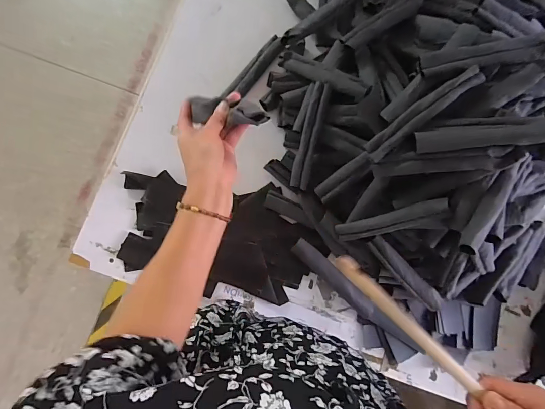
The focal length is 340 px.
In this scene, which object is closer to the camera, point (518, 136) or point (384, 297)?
point (384, 297)

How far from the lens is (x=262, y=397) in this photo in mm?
253

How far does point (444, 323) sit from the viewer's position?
0.656 metres

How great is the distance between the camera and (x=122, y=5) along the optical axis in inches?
58.29

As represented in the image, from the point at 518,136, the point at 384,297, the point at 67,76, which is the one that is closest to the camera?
the point at 384,297

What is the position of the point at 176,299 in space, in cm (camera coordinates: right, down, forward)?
(-11.0, 10.8, 38.1)

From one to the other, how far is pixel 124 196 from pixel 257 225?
10.08 inches

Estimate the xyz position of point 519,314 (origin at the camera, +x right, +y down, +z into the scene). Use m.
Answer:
(0.504, 0.224, 0.690)

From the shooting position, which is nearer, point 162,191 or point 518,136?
point 518,136

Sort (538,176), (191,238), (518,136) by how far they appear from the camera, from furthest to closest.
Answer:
(538,176) > (518,136) > (191,238)

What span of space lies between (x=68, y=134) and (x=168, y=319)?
1.310m

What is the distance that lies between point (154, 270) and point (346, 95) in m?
0.422

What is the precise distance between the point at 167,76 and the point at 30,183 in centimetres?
107.6

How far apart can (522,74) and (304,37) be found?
36.9 centimetres

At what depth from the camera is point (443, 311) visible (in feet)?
2.171

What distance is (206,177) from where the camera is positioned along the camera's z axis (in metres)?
0.405

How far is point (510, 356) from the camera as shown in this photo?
677 mm

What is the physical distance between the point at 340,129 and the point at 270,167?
0.482 feet

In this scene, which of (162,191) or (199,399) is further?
(162,191)

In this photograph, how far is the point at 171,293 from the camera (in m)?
0.376

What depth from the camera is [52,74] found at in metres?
1.301

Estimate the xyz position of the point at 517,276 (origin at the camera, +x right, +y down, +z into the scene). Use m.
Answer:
(0.464, 0.137, 0.642)

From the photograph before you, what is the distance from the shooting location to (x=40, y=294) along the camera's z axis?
138.4cm
